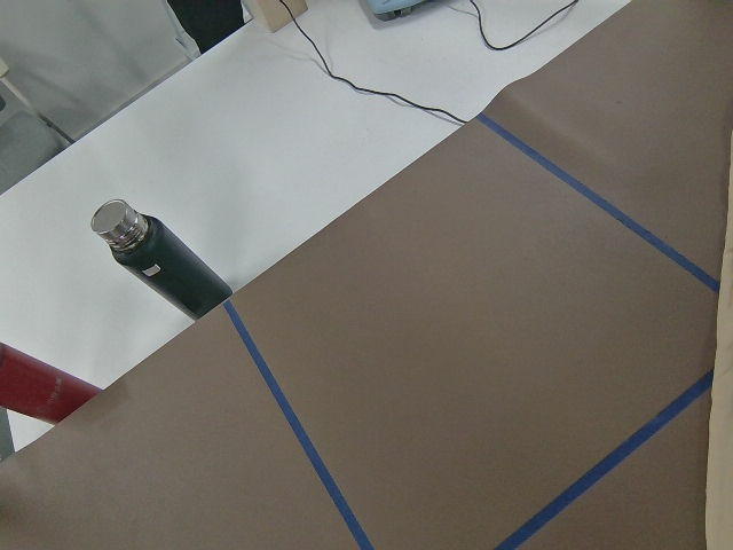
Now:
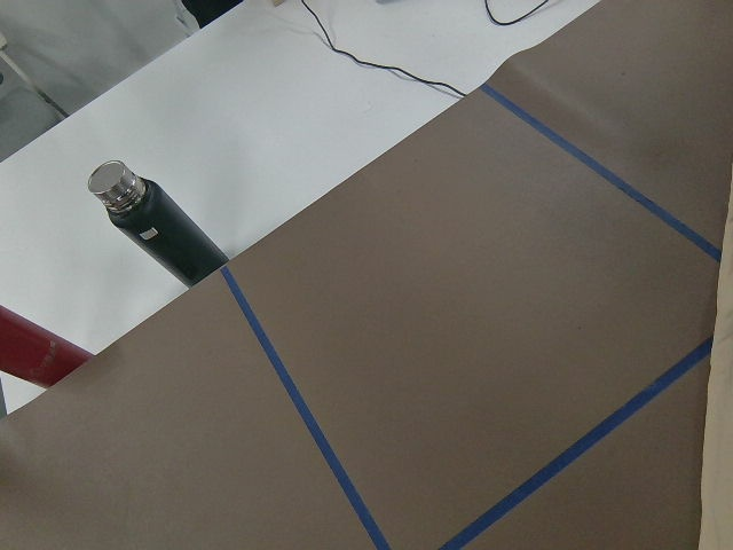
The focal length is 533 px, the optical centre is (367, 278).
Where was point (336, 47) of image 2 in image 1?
[333, 74]
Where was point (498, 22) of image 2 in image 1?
[493, 47]
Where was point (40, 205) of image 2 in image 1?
[44, 235]
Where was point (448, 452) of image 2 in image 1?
[453, 488]
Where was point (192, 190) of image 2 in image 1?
[194, 219]
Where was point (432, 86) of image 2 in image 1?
[430, 112]
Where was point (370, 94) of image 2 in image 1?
[368, 121]
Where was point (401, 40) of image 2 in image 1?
[398, 66]
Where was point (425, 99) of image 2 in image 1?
[423, 125]
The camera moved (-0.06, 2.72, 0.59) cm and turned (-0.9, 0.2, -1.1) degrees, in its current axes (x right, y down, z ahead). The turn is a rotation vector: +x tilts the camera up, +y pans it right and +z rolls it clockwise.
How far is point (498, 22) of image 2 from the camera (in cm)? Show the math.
Match in image 1: (493, 47)
Lens distortion: small
With the camera's turn undone = (493, 47) rotated by (0.9, -0.2, 1.1) degrees = (496, 40)
Shift in y = 40 - 22 = 18 px
Pixels from centre = 40 - 278 = -238 px
Depth = (focal length × move down - pixels from centre × move ahead) / shift = (533 × 2.72 - (-238) × 0.59) / 18 = (1449.76 - (-140.42)) / 18 = 1590.18 / 18 = 88.3 cm
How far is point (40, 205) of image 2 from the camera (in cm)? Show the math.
Match in image 1: (44, 235)
Lens distortion: small
With the camera's turn undone = (44, 235) rotated by (0.9, -0.2, 1.1) degrees = (42, 220)
Shift in y = 220 - 205 = 15 px
Pixels from centre = 220 - 278 = -58 px
Depth = (focal length × move down - pixels from centre × move ahead) / shift = (533 × 2.72 - (-58) × 0.59) / 15 = (1449.76 - (-34.22)) / 15 = 1483.98 / 15 = 98.9 cm
